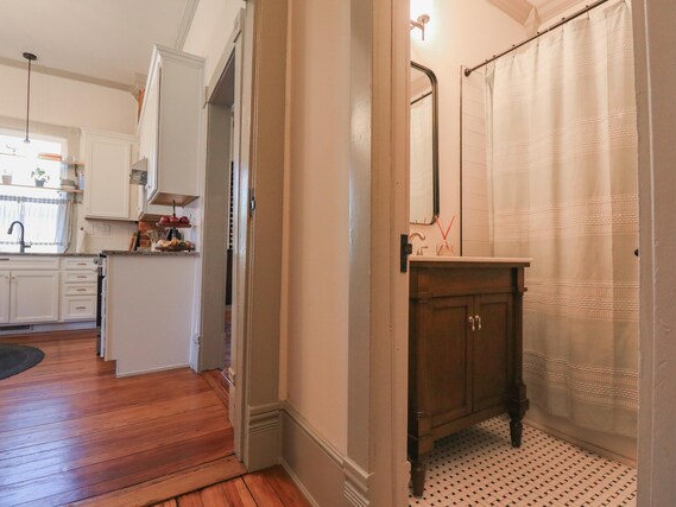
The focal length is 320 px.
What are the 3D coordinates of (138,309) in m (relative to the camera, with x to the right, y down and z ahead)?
(-1.42, 0.40, 2.29)

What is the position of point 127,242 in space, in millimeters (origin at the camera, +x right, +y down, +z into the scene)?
(-2966, -152, 4538)

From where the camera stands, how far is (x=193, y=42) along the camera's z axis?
306cm

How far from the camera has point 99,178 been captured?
4135 millimetres

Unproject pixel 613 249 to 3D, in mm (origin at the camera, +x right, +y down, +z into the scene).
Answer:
(1271, -17, 1486)

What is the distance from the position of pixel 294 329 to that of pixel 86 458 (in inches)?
40.1

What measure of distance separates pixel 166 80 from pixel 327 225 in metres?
2.20

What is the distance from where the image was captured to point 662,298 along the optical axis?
1.13ft

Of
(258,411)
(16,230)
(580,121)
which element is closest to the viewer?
(258,411)

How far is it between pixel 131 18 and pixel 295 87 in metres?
3.21

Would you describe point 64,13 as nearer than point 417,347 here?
No

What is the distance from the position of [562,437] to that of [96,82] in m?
6.23

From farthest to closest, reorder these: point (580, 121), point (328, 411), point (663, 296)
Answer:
point (580, 121) > point (328, 411) > point (663, 296)

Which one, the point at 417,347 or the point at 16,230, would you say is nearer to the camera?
the point at 417,347

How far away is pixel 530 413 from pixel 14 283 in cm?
492

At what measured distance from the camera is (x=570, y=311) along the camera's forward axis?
161cm

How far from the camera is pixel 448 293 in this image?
49.9 inches

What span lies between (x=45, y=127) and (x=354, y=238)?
5.30 metres

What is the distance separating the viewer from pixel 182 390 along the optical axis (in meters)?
2.06

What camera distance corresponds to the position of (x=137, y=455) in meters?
1.36

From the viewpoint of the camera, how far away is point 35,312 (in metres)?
3.58

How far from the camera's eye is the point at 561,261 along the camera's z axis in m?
1.67

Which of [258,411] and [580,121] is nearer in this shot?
[258,411]
